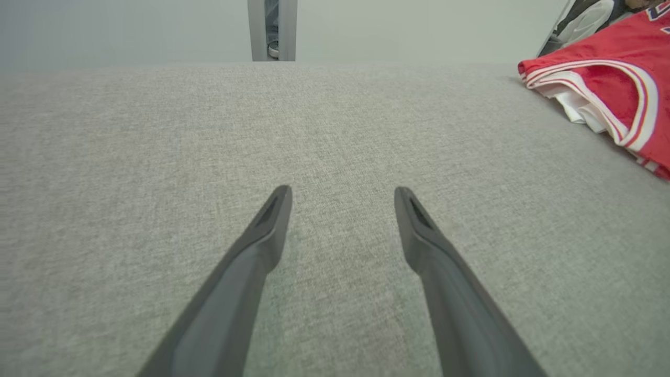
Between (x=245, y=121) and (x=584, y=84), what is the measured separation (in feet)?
1.250

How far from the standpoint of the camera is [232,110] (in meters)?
0.190

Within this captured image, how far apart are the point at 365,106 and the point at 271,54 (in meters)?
0.442

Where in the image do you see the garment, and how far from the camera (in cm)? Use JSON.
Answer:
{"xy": [617, 78], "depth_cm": 27.6}

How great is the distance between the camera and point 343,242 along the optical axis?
12.3 cm

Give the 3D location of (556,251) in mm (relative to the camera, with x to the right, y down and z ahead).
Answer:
(129, 44, 145)

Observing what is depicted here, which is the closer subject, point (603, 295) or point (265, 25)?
point (603, 295)

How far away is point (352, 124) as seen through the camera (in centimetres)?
20.0

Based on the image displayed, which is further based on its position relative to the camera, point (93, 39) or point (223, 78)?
point (93, 39)

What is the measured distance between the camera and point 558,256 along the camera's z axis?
14.2 centimetres

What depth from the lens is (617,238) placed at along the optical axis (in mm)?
164

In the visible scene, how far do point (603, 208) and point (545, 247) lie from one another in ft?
0.294

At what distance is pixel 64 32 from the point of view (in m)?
0.393

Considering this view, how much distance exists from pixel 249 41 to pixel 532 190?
22.26 inches

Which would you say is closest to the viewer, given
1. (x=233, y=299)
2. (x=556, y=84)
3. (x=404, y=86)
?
(x=233, y=299)

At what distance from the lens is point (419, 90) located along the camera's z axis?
0.911 ft

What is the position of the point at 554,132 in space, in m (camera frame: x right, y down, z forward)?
(0.227, -0.046, 0.260)

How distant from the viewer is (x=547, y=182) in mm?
192
